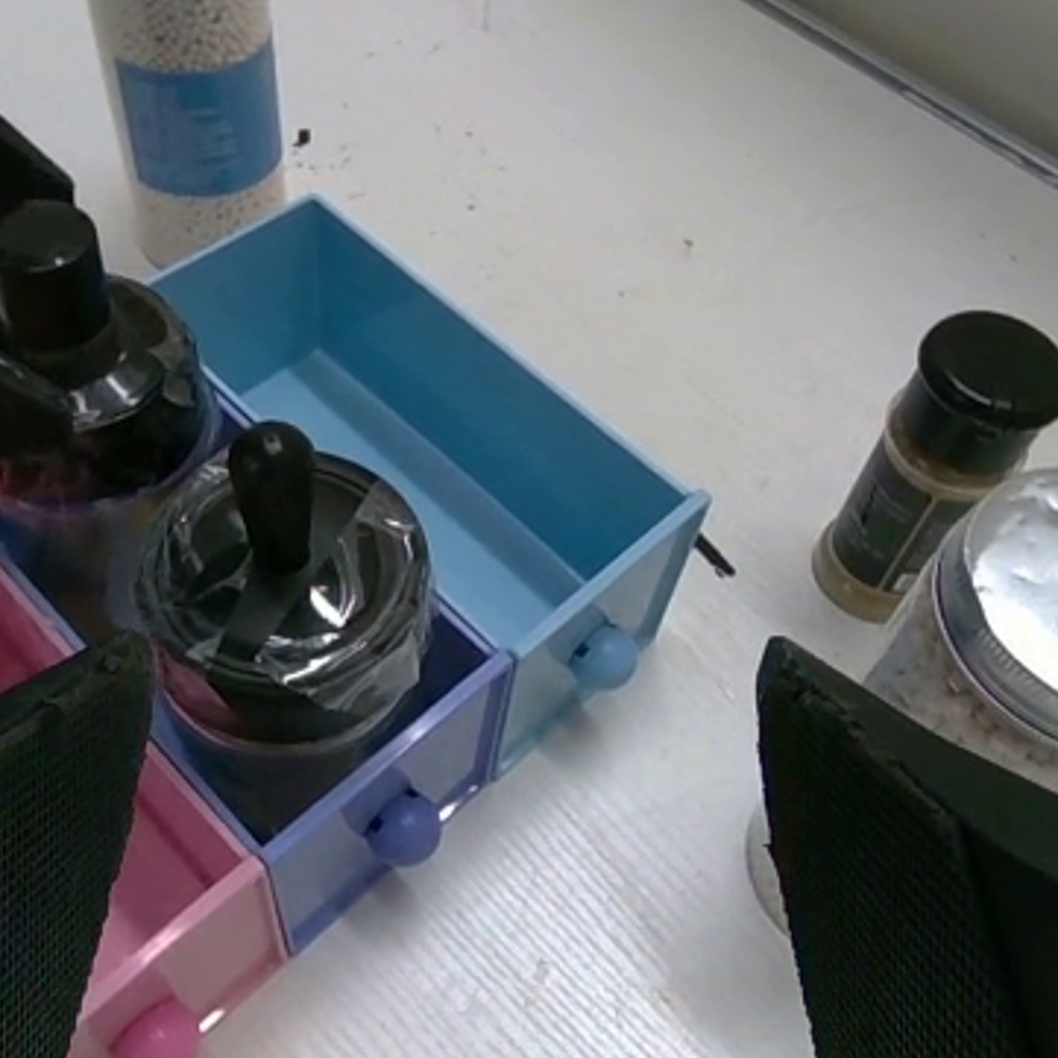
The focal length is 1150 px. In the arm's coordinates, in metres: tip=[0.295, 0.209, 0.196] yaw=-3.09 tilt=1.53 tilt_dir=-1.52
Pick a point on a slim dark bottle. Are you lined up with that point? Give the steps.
Slim dark bottle: at (939, 461)
Where the gripper would land, going straight down: (420, 1028)
Error right in the picture ≈ 0.136 m
Error up in the picture ≈ 0.132 m
Picture right, in the arm's axes = (cos(yaw), sin(yaw)) = (cos(-3.09), sin(-3.09)) = (-0.999, -0.052)
Picture up, in the arm's axes = (-sin(yaw), cos(yaw)) = (0.052, -0.999)
Move = error right × picture right + error up × picture up = 0.136 × (-0.999, -0.052) + 0.132 × (0.052, -0.999) = (-0.129, -0.139) m
New position = tip + move = (0.295, 0.209) + (-0.129, -0.139) = (0.166, 0.070) m
Distance to move = √((-0.129)² + (-0.139)²) = 0.190 m
Lined up (within 0.02 m)? 0.190 ≥ 0.02, so no
